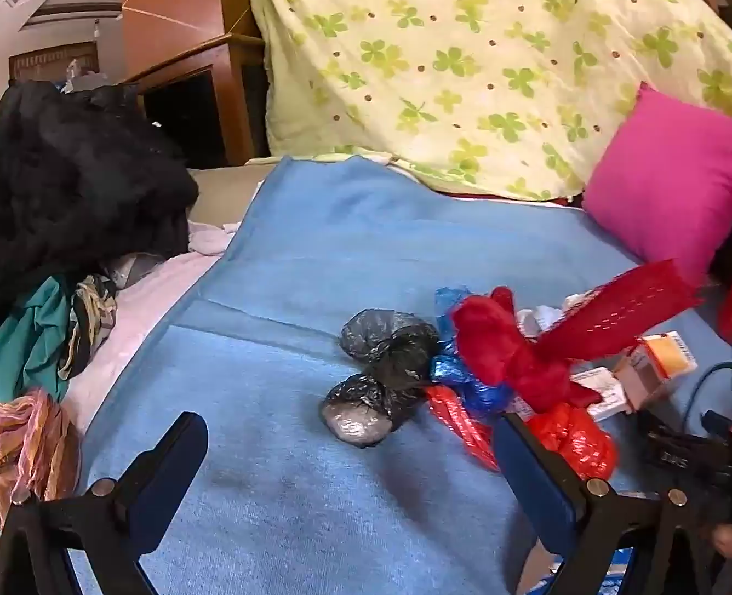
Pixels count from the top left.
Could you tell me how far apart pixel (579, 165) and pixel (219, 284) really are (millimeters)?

about 898 mm

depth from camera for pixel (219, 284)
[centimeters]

about 43.9 cm

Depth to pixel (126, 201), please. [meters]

about 0.370 m

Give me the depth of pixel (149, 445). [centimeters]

about 23.2 cm

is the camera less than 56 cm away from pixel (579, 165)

no

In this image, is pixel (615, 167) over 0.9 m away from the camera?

no

